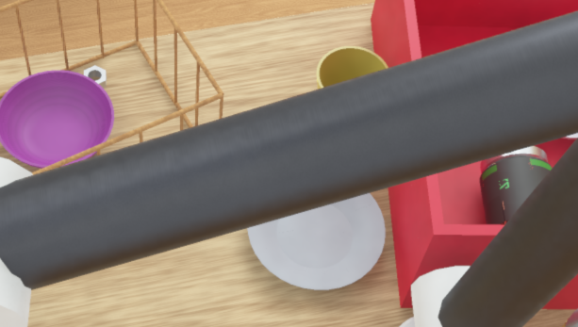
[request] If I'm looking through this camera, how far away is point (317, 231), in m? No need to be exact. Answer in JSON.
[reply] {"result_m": 1.16}
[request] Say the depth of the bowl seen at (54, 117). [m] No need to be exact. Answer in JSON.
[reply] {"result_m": 1.20}
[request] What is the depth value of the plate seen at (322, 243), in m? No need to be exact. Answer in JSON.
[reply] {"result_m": 1.15}
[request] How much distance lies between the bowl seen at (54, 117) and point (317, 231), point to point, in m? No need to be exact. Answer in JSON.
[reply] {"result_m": 0.34}
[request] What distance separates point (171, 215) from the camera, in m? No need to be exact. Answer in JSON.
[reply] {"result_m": 0.60}
